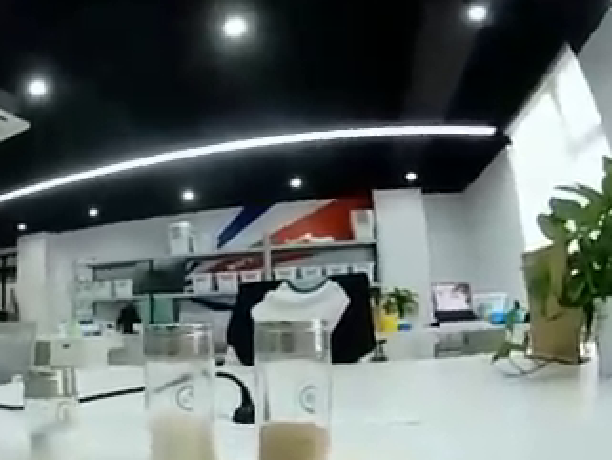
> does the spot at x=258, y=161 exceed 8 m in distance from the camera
no
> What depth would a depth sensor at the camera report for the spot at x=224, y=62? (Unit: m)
Maybe 2.97 m.
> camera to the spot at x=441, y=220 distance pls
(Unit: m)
Somewhere near 5.32 m.
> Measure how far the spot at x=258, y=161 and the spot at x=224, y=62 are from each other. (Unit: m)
Approximately 1.88 m.
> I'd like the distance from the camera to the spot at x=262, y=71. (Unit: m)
Its depth is about 3.18 m.
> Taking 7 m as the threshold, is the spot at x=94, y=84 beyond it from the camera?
no
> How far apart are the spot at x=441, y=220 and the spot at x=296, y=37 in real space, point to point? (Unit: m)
Around 3.36 m.
